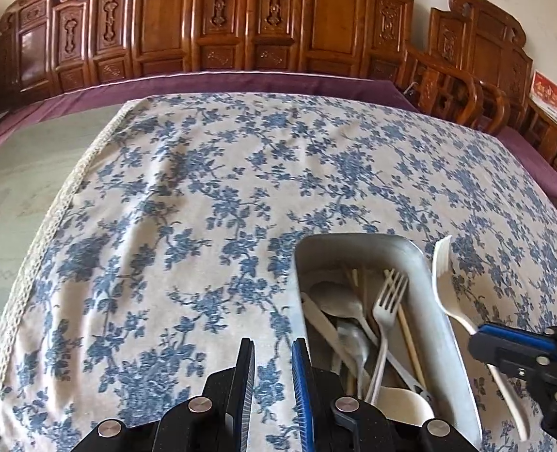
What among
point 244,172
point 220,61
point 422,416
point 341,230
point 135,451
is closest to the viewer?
point 135,451

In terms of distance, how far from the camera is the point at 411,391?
0.657ft

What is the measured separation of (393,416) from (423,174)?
1.277 ft

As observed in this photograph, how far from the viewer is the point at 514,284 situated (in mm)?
306

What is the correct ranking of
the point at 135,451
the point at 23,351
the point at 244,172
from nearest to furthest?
the point at 135,451, the point at 23,351, the point at 244,172

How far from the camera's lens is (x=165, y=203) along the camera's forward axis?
0.342 meters

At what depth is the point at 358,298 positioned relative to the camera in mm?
265

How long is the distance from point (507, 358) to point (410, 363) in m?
0.126

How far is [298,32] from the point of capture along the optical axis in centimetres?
106.0

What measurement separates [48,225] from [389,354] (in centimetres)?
42.6

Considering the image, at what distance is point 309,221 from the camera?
13.48 inches

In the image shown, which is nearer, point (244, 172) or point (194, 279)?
point (194, 279)

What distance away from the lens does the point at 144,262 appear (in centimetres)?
28.5

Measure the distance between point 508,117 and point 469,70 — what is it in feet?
2.057

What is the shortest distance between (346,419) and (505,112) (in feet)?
3.408

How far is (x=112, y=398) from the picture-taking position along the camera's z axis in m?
0.184

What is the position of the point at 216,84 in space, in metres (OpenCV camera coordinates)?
(-0.215, -0.520, 0.977)

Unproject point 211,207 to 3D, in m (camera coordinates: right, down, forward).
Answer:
(-0.079, -0.023, 0.347)

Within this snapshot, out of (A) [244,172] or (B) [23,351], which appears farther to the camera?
(A) [244,172]

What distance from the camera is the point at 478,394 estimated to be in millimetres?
205

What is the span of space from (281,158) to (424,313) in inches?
11.42

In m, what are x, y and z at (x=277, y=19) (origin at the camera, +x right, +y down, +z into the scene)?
(0.000, -0.870, 1.027)

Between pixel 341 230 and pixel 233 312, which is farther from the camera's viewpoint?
pixel 341 230
